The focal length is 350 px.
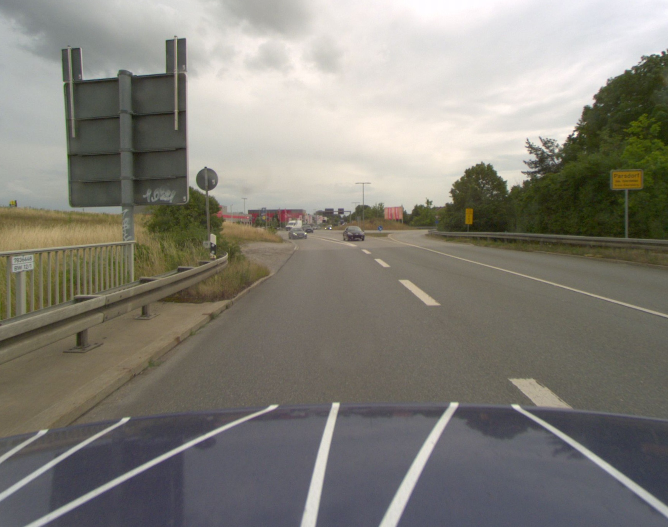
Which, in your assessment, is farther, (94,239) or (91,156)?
(94,239)

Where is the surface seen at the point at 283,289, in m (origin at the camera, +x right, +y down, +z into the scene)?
(-1.33, 0.64, 9.32)

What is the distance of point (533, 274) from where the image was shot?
1018cm

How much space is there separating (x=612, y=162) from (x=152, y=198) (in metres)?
21.4

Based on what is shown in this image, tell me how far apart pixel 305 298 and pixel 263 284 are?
2159 mm

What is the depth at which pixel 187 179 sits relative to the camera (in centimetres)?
908

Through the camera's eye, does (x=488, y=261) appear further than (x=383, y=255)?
No

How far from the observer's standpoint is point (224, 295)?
24.0ft

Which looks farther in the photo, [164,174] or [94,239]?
[94,239]

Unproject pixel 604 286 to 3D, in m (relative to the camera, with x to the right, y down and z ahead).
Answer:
(6.32, 0.51, 8.23)

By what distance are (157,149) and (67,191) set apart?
3002mm

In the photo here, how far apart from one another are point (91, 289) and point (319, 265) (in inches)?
355

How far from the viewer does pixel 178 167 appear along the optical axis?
9061 millimetres

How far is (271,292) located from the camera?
8744 millimetres

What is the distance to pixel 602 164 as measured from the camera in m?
16.6

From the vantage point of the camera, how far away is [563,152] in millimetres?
28115

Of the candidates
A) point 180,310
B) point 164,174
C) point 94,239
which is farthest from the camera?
point 94,239

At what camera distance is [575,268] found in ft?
36.4

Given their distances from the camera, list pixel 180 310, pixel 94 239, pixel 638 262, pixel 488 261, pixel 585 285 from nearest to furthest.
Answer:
pixel 180 310
pixel 585 285
pixel 638 262
pixel 488 261
pixel 94 239

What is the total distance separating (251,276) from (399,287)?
3.92 metres

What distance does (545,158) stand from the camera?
32.0 metres

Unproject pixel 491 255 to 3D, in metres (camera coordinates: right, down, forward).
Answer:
(6.91, -0.37, 15.38)

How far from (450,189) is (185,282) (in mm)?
39643
